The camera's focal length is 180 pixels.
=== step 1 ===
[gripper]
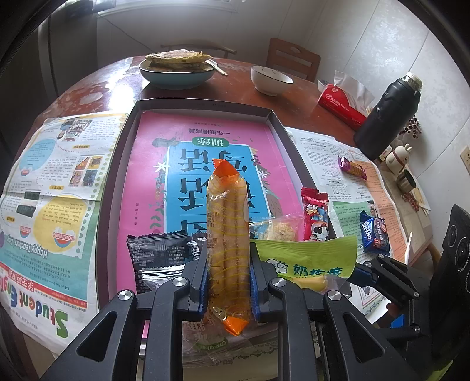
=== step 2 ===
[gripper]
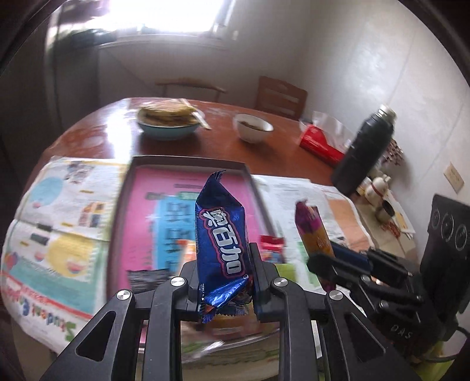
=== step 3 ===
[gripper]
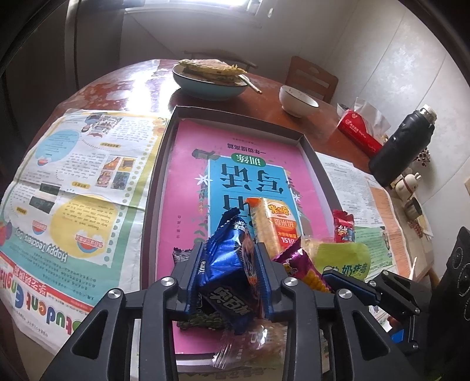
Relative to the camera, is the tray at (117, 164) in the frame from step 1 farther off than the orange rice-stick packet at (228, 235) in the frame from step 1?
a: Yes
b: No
a
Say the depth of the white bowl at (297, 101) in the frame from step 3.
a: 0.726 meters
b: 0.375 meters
b
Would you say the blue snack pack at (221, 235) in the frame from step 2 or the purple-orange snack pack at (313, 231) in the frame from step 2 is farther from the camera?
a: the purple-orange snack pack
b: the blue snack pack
a
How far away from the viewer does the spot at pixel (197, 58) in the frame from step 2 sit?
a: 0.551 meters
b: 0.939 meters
b
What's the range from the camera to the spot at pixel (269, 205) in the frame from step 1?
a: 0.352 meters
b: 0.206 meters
b
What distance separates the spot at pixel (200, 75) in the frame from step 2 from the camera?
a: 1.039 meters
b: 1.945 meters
a
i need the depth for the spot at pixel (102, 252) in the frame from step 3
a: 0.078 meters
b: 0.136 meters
b
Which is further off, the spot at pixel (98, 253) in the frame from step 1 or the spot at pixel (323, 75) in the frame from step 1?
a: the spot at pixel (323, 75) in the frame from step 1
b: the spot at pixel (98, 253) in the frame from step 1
a
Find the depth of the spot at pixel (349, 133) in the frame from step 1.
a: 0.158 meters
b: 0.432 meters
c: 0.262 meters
b
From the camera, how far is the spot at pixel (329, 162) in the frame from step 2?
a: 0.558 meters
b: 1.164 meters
a
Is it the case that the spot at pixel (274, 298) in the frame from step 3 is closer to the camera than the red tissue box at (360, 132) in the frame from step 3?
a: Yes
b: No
a
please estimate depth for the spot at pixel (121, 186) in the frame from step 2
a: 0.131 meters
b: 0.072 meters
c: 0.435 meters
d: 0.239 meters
d
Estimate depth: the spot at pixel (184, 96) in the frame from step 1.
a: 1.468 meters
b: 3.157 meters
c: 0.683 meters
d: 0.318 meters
d
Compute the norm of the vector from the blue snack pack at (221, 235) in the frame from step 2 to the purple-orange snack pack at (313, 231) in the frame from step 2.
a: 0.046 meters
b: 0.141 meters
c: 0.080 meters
c
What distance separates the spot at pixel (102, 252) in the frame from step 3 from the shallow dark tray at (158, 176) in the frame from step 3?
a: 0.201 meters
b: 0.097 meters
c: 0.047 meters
b
